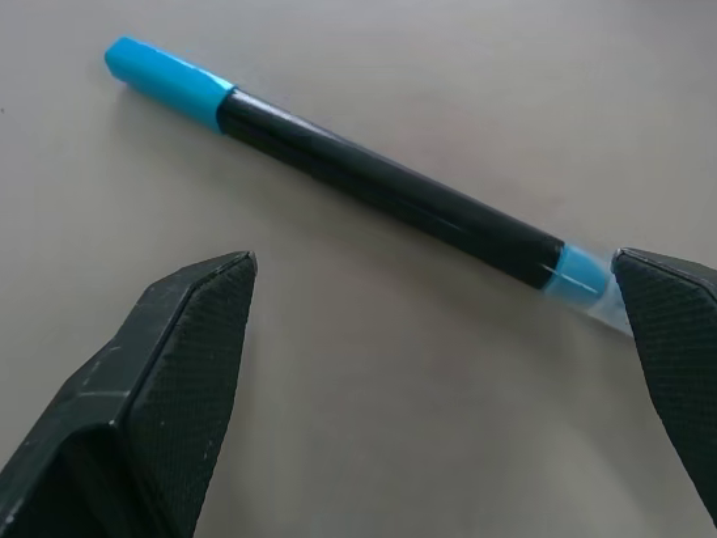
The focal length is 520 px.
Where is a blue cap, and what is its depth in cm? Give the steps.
Position in the image: (175, 83)
Edge pixels: (159, 99), (180, 59)
Size in pixels = sqrt((180 - 159)^2 + (99 - 59)^2) = 45 px
Real size: about 1.1 cm
Depth = focal length * real size / size in pixels = 520 * 1.1 / 45 = 12.7 cm
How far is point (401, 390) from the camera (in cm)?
10.1
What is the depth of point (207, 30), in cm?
13.5
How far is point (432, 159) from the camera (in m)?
0.122
